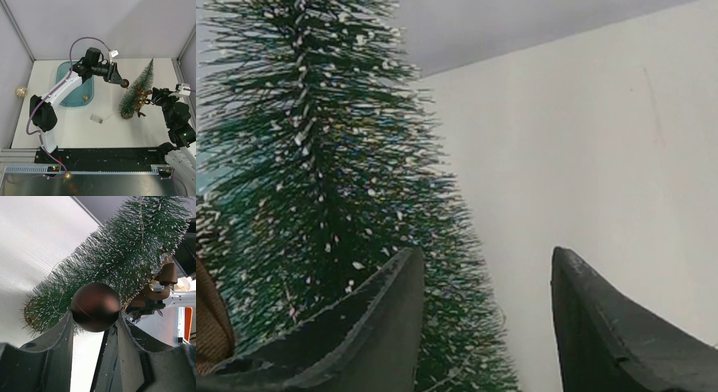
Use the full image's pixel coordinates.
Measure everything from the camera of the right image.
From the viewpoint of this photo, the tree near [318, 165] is 18 centimetres away.
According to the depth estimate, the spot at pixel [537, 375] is 43 centimetres from the camera.
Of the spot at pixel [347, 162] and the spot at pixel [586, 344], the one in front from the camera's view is the spot at pixel [586, 344].
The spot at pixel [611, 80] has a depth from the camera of 59 centimetres.
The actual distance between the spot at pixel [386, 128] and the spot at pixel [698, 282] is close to 33 centimetres.
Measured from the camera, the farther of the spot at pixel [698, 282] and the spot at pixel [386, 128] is the spot at pixel [698, 282].
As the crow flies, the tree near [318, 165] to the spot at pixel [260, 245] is 3 centimetres.
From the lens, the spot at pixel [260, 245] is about 18 centimetres away.
